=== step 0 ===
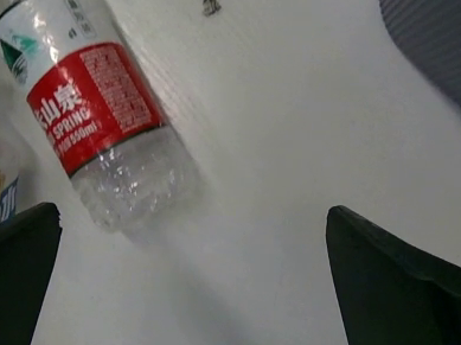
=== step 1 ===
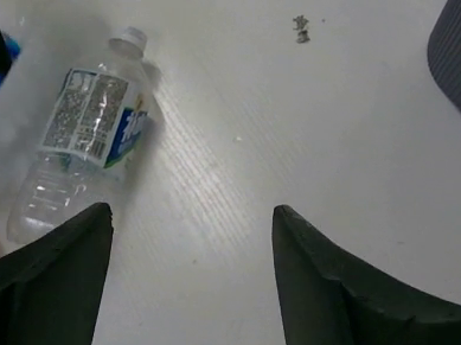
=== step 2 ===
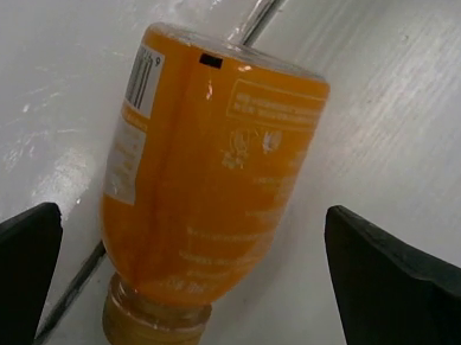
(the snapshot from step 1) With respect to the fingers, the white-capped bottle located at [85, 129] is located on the left.
